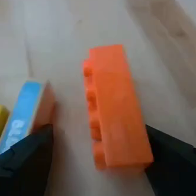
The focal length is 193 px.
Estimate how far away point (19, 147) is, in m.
0.07
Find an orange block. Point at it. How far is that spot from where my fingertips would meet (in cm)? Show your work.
Where the fingertips would meet: at (94, 133), depth ≈ 11.0 cm
Orange block: at (115, 107), depth ≈ 9.1 cm
Ahead = object depth - fingertip depth = 9.1 - 11.0 = -1.9 cm
Right of the fingertips ≈ 0.9 cm
Down from the fingertips ≈ -1.5 cm
Straight-line distance = √(ahead² + right² + down²) = √((-1.9)² + 0.9² + (-1.5)²) = 2.6 cm
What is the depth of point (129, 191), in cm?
10.0
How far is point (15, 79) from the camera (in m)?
0.14
